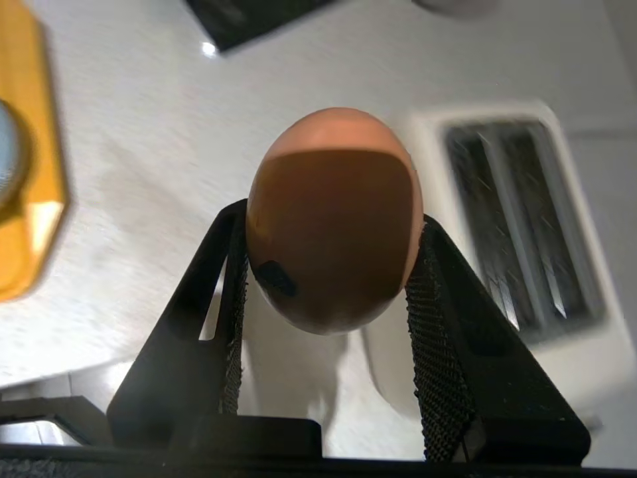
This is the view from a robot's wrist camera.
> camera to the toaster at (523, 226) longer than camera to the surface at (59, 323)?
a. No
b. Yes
a
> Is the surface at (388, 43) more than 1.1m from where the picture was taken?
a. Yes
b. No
b
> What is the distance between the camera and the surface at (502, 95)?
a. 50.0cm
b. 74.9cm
a
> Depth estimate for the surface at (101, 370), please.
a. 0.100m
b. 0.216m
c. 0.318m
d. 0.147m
c
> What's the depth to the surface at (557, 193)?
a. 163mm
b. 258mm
b
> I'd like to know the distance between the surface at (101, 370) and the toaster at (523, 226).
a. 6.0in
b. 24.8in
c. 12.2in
c
